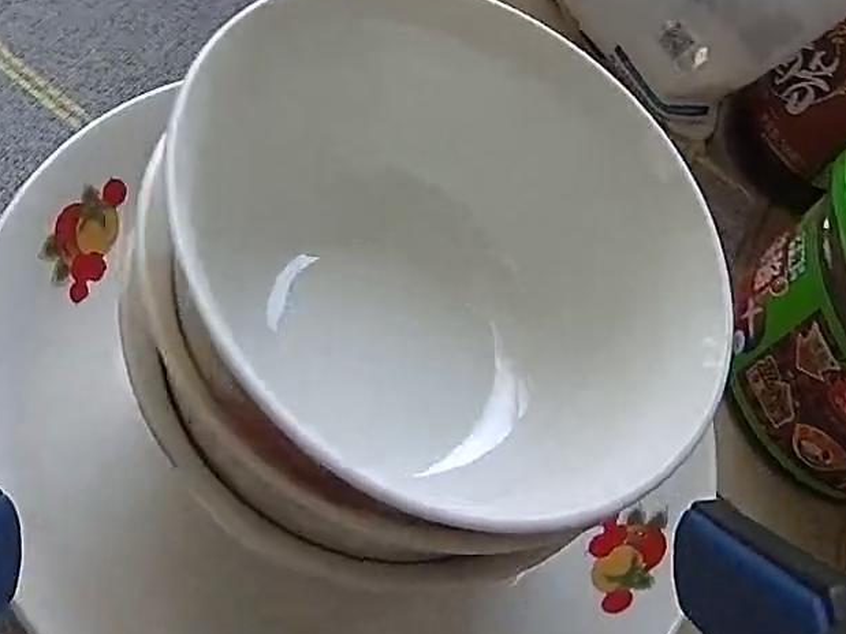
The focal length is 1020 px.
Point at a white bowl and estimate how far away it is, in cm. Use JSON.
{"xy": [442, 246], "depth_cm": 21.1}
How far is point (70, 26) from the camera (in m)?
0.307
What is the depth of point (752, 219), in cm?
35.8
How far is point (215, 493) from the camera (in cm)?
16.9
